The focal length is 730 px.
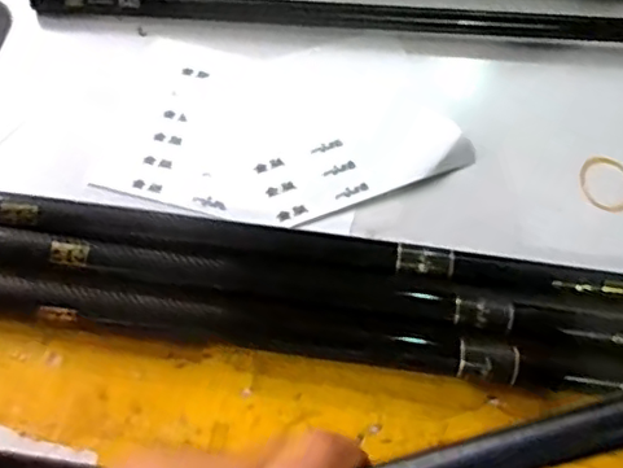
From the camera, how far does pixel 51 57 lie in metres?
0.493

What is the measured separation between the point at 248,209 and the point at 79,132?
123mm

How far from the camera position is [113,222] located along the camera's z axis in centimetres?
41.7

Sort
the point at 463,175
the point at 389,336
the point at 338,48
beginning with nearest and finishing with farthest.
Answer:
the point at 389,336, the point at 463,175, the point at 338,48

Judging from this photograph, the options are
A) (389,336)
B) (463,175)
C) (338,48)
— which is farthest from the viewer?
(338,48)

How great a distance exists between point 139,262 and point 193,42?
179 millimetres

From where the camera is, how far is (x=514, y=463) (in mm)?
233

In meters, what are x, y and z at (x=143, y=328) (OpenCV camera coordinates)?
(-0.093, 0.053, 0.399)

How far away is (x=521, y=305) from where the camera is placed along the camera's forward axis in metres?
0.399

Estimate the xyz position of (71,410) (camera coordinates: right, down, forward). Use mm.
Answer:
(-126, 93, 379)

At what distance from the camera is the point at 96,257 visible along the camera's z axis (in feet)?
1.327

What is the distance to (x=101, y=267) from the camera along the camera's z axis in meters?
0.403

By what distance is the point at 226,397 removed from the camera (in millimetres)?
388

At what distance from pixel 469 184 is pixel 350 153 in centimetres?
7.9

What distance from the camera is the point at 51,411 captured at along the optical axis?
37.9cm

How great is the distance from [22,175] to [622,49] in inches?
16.82

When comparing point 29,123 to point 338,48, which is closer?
point 29,123

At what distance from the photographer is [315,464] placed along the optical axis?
22.9 centimetres

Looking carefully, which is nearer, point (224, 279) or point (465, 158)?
point (224, 279)

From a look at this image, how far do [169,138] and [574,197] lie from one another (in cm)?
26.4

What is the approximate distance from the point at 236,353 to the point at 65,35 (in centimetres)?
26.1

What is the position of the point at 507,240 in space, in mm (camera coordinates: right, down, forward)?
(121, 5, 451)

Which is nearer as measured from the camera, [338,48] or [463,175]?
[463,175]
